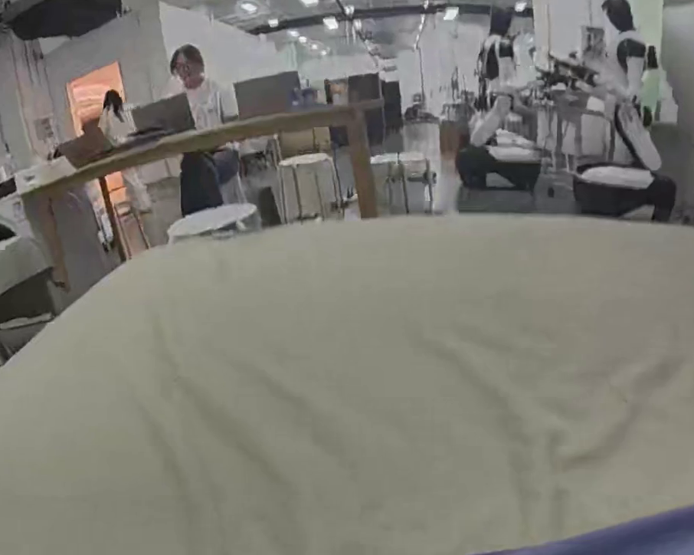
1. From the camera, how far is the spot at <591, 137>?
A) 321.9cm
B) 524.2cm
A
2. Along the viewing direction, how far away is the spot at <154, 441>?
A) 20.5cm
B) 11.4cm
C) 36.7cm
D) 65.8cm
C
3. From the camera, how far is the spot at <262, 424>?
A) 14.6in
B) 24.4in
A
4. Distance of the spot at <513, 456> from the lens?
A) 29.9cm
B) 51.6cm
A
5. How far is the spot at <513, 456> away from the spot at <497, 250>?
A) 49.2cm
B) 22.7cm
A
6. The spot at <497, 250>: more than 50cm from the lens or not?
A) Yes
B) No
A
